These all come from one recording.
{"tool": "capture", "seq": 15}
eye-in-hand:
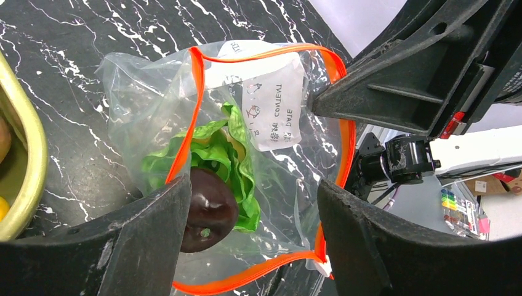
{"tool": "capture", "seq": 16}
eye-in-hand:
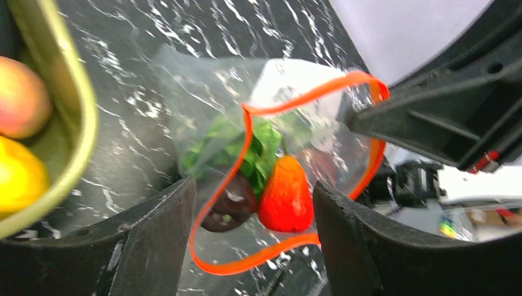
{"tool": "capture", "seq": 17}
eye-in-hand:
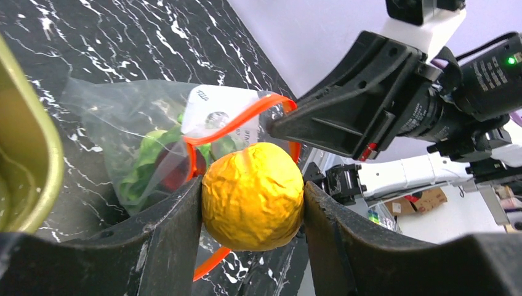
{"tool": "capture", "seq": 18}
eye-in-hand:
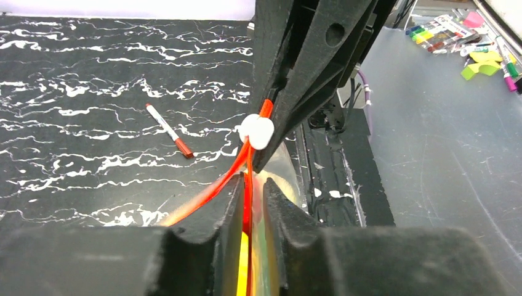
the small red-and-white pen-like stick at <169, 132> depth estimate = 18 inches
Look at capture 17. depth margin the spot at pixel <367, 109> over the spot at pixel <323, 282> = 5 inches
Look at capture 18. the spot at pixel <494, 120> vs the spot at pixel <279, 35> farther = the spot at pixel <494, 120>
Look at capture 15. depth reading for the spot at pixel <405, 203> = 25 inches
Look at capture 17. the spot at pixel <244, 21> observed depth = 29 inches
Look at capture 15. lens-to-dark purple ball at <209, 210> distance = 8 inches
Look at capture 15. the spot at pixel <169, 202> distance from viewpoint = 5 inches
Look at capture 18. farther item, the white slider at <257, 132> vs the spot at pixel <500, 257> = the spot at pixel <500, 257>
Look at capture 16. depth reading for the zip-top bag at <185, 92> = 16 inches
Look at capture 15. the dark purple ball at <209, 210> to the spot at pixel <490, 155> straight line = 18 inches
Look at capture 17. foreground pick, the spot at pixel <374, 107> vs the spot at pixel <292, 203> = the spot at pixel <292, 203>
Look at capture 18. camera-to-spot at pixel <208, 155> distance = 18 inches
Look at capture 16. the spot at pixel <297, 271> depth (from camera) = 18 inches
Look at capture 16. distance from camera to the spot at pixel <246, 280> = 16 inches
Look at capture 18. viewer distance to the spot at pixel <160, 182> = 16 inches
